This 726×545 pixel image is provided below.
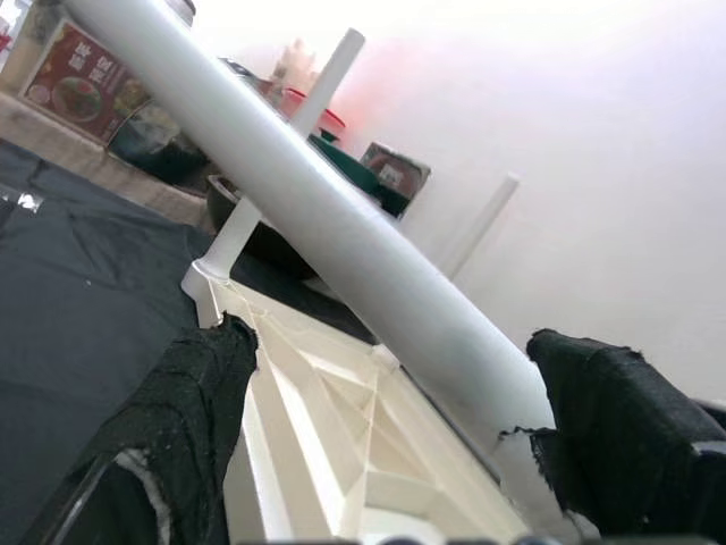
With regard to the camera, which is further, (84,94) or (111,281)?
(84,94)

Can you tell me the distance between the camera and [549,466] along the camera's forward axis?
0.085m

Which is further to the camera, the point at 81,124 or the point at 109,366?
the point at 81,124

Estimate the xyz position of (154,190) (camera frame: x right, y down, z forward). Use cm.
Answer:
(-51.2, -19.8, 111.0)

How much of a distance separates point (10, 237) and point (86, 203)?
0.231 meters

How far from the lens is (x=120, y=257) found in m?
0.587

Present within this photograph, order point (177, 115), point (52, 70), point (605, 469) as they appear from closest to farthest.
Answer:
point (605, 469), point (177, 115), point (52, 70)

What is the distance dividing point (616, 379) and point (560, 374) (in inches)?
0.68

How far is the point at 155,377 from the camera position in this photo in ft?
0.241

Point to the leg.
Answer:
(306,206)

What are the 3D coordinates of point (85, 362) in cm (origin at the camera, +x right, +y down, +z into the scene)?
(-22.6, 7.3, 36.9)

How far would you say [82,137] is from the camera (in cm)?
102.4

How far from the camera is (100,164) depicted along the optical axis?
1040 mm

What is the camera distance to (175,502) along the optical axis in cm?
6.3

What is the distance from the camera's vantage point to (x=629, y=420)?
7.1cm

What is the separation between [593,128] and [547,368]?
0.896 metres

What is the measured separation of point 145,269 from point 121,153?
0.596 metres

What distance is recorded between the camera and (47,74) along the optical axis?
3.199ft
